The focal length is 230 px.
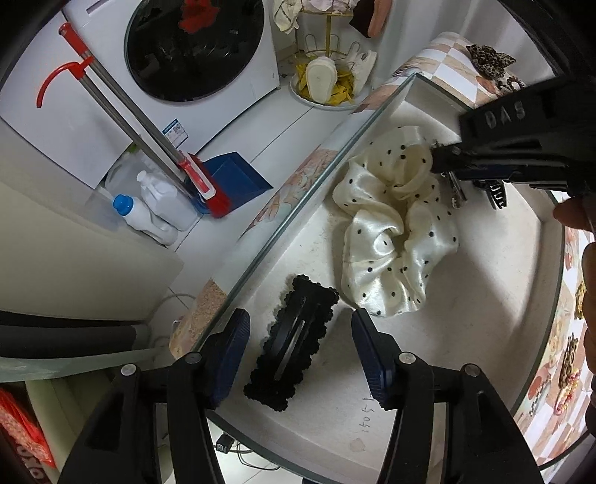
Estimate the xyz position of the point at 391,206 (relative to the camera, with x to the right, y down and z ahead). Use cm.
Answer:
(5.0, -2.6, 11.8)

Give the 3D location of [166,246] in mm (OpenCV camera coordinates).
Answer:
(-485, -28, 731)

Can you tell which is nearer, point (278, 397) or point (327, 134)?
point (278, 397)

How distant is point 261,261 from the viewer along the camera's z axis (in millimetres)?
111

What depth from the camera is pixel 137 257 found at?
0.494m

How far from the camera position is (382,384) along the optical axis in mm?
67

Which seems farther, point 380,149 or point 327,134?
point 327,134

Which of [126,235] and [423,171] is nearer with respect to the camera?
[423,171]

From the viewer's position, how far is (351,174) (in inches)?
4.64

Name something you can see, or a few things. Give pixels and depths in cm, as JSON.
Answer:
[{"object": "tray", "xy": [484, 298], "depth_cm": 12.7}]

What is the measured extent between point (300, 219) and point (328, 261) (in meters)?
0.031

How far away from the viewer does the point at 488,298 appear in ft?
0.416

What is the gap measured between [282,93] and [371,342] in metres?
1.125

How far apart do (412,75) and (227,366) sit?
0.789 feet

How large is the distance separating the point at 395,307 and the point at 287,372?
0.071m

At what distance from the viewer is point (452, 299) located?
12.7cm

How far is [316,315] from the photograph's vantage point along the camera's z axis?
126mm

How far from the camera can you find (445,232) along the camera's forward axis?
0.097 m
